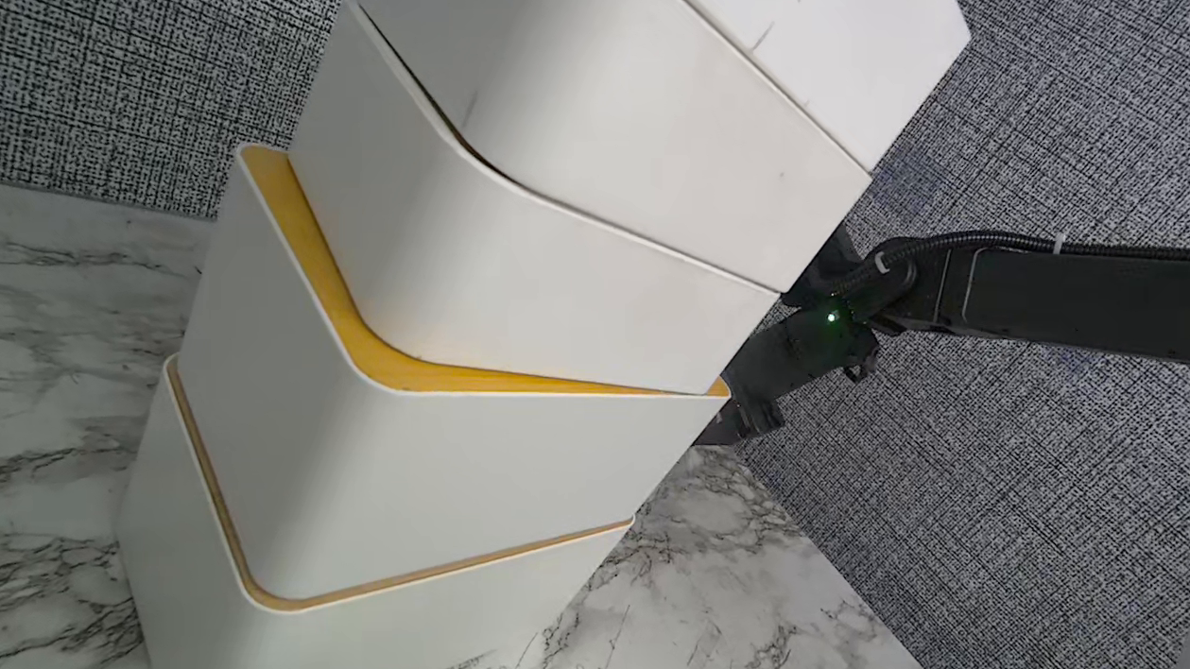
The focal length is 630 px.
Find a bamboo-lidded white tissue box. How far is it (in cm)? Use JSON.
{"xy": [391, 466], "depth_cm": 19.5}
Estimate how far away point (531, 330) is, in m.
0.207
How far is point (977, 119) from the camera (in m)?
0.694
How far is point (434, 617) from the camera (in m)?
0.280
